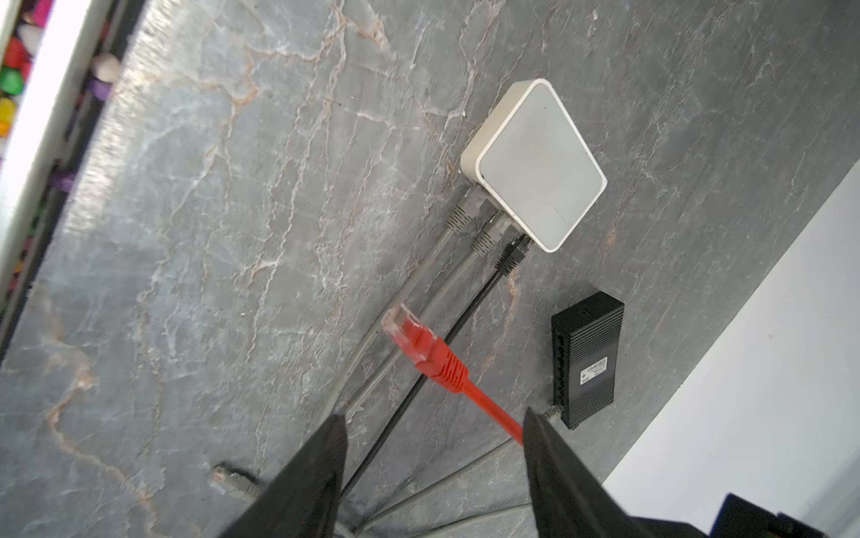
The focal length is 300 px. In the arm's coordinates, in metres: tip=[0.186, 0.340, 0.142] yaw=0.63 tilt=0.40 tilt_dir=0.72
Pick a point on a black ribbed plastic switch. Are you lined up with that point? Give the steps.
Black ribbed plastic switch: pixel (586, 327)
Spot straight below the gripper: (356, 258)
Error right in the picture ~ 0.200 m
Error up in the picture ~ -0.090 m
Picture right, in the arm's axes = (cos(yaw), sin(yaw)) = (cos(0.63), sin(0.63)) = (0.808, 0.589)
Picture up, in the arm's axes = (-sin(yaw), cos(yaw)) = (-0.589, 0.808)
Move = error right * picture right + error up * picture up = 0.200 * (0.808, 0.589) + (-0.090) * (-0.589, 0.808) = (0.215, 0.045) m
Goal = tip + move = (0.186, 0.340) + (0.215, 0.045) = (0.401, 0.385) m
Length of the move = sqrt(0.215**2 + 0.045**2) = 0.220 m
Lined up (within 0.02 m)? 0.220 >= 0.02, so no
